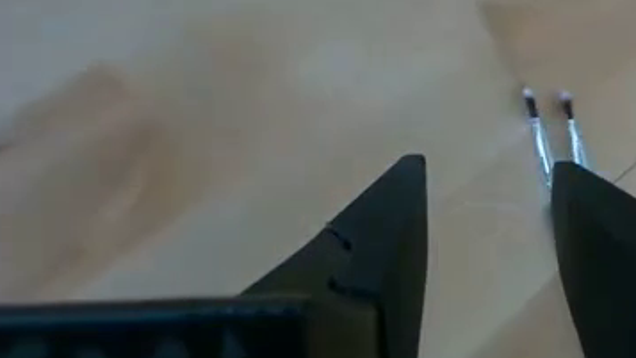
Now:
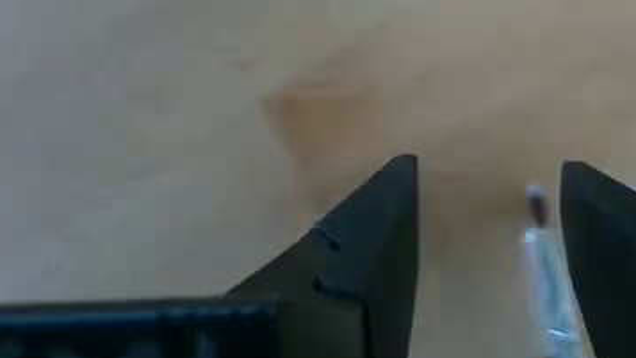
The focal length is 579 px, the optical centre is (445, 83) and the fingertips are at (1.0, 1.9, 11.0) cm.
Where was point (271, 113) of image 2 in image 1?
[481, 10]
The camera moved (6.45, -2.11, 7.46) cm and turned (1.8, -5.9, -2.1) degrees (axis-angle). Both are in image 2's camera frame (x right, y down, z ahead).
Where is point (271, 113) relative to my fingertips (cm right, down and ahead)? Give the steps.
Same point in image 1: (481, 10)
Lens distortion: small
With the camera's turn undone = (481, 10) rotated by (-1.8, 5.9, 2.1) degrees = (544, 30)
Parallax in x = 544 - 271 = 273 px
Pixels from centre = 544 - 445 = 99 px
Depth = (focal length × move right - pixels from centre × move ahead) / parallax = (579 × 6.45 - 99 × 7.46) / 273 = (3734.55 - 738.54) / 273 = 2996.01 / 273 = 11.0 cm
Right of the camera = (x - centre x) × depth / focal length = (271 - 445) × 11.0 / 579 = -3.3 cm
Down from the camera = (y - centre y) × depth / focal length = (113 - 83) × 11.0 / 579 = 0.6 cm
Offset = (right, down, depth) - fingertips = (-3.3, 0.6, 11.0) - (1.0, 1.9, 11.0) = (-4.3, -1.3, 0.0) cm
Would the fingertips close on that exact spot? maybe
